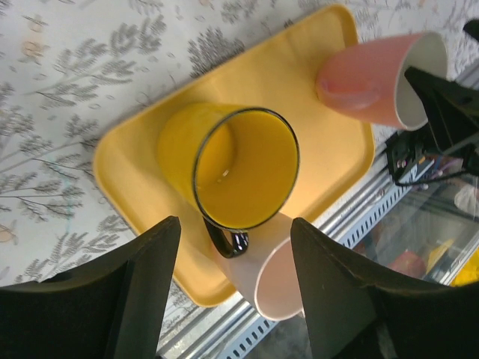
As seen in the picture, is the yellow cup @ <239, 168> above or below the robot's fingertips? above
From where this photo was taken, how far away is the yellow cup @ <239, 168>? 272 mm
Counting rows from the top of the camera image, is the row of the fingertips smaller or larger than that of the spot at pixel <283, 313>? smaller
